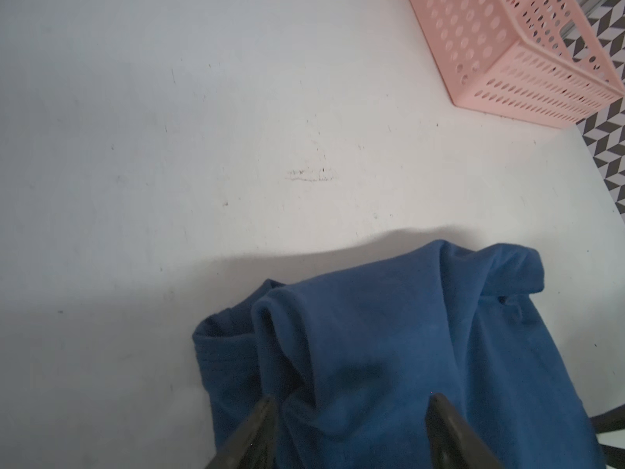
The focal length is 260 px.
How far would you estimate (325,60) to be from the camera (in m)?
0.247

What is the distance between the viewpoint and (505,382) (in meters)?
0.157

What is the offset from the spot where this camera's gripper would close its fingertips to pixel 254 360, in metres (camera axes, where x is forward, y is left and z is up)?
(0.036, 0.036, -0.003)

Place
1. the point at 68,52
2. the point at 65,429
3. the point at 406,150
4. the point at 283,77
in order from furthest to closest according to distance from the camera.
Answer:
1. the point at 406,150
2. the point at 283,77
3. the point at 68,52
4. the point at 65,429

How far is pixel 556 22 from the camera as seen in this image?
44.5 centimetres

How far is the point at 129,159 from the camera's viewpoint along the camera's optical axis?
0.498ft

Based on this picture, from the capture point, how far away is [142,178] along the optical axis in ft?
0.495

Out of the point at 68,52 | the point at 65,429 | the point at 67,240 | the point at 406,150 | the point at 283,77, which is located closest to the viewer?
the point at 65,429

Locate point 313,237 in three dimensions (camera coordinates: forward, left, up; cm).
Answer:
(17.7, -0.2, -0.3)

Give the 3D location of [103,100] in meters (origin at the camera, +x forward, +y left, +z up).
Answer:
(0.158, 0.114, 0.068)

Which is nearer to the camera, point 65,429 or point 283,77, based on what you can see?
point 65,429

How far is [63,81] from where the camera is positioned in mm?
154

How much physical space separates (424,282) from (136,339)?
0.154 metres

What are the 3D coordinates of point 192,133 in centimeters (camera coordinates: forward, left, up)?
(17.1, 7.3, 5.8)

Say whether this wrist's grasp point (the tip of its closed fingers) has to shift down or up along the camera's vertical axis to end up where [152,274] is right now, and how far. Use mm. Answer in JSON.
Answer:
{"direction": "up", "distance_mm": 36}

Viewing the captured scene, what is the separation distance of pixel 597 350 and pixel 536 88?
30.0 centimetres

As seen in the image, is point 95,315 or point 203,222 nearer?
point 95,315

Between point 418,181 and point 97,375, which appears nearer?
point 97,375

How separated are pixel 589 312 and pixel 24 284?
0.493 m

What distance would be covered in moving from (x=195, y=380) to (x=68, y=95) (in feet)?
0.501

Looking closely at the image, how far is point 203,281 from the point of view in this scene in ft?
0.471

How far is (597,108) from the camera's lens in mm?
393

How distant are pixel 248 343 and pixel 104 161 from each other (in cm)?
11.6

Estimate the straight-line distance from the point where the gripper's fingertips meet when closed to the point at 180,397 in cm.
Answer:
7.7

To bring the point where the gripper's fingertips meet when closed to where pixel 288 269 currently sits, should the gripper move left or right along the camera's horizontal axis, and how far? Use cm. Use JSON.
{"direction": "left", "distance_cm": 2.2}

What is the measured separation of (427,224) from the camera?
0.738 feet

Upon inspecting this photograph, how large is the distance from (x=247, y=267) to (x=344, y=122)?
0.146m
